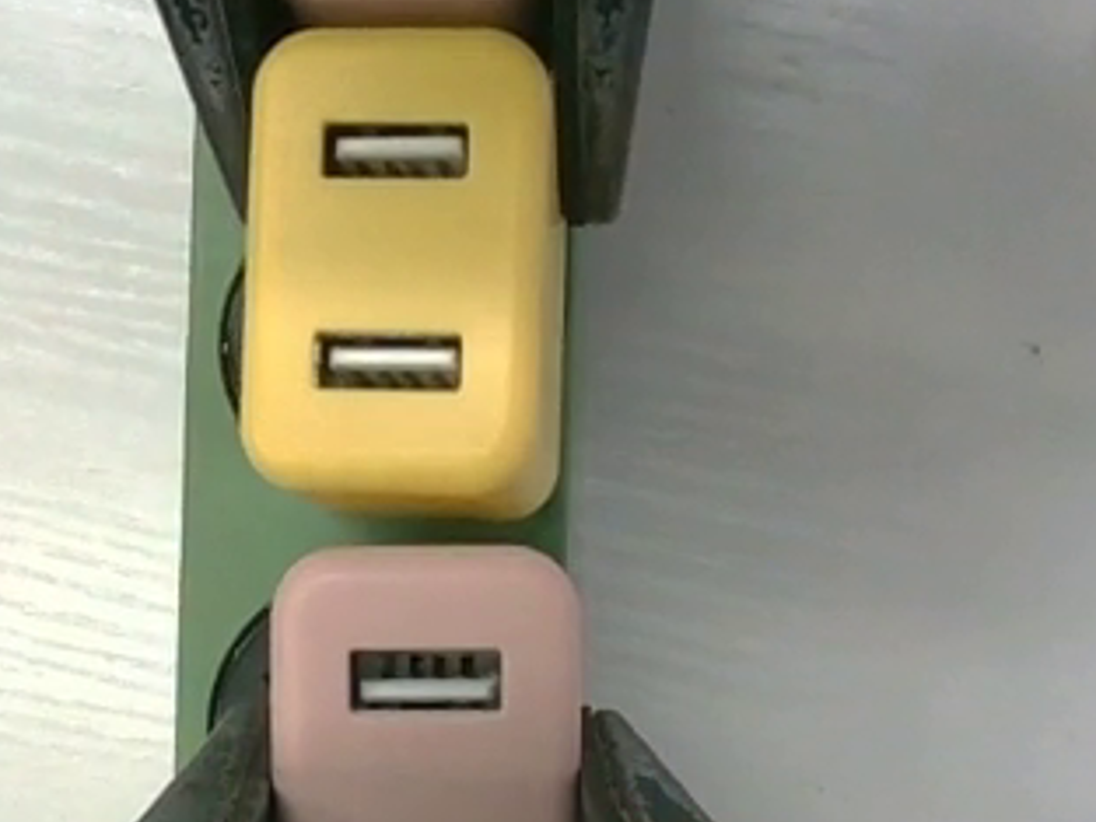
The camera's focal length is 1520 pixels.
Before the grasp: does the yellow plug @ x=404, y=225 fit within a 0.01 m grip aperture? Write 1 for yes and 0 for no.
0

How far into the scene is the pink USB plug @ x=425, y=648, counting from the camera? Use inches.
Close to 4.8 in.

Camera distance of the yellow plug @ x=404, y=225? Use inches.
Depth: 5.0 in.

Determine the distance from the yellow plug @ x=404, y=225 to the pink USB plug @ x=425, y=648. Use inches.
~1.4 in

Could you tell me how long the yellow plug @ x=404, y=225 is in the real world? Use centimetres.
Best guess, 4.1 cm.

